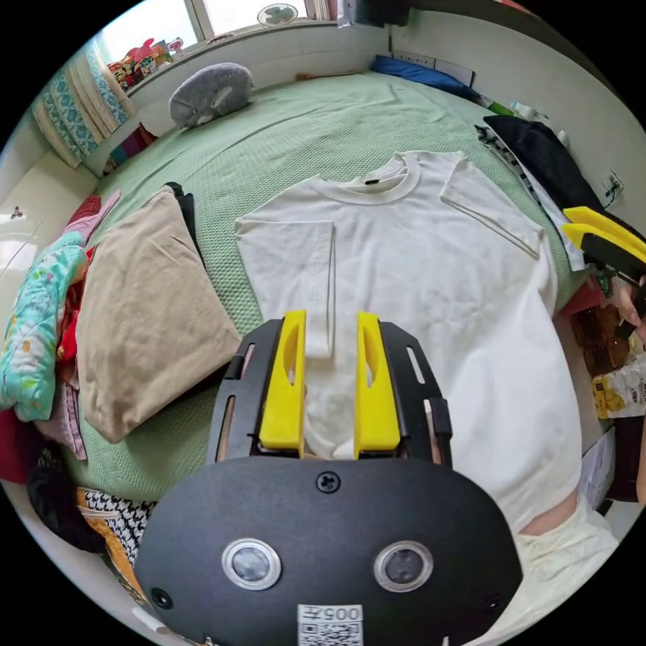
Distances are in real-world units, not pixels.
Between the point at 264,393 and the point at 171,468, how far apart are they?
1.097 feet

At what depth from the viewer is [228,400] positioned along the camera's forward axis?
7.4 cm

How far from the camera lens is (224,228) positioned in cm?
31.8

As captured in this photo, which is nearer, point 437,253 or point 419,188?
point 437,253

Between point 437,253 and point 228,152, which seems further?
point 228,152

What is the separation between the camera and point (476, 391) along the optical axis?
204 mm

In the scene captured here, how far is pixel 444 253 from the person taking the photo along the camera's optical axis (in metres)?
0.255

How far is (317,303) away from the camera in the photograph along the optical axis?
0.861 feet

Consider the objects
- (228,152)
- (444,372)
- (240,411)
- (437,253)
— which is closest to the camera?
(240,411)

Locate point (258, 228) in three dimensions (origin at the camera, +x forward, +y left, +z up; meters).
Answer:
(0.308, 0.105, 0.152)

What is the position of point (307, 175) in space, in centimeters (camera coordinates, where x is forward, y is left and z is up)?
(34.5, 3.3, 28.6)

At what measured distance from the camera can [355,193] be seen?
12.15 inches

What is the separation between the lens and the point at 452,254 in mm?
253

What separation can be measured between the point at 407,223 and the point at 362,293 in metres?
0.140

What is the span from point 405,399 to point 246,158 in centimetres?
57.3

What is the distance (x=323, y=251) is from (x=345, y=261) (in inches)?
1.41

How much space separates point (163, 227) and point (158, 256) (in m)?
0.057

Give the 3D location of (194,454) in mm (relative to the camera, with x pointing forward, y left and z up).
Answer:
(230, 189, -189)

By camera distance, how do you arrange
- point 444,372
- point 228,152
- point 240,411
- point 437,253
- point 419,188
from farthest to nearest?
point 228,152, point 419,188, point 437,253, point 444,372, point 240,411

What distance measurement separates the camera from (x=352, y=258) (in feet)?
0.903

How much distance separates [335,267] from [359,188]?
0.162m

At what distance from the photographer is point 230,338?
23.8 centimetres
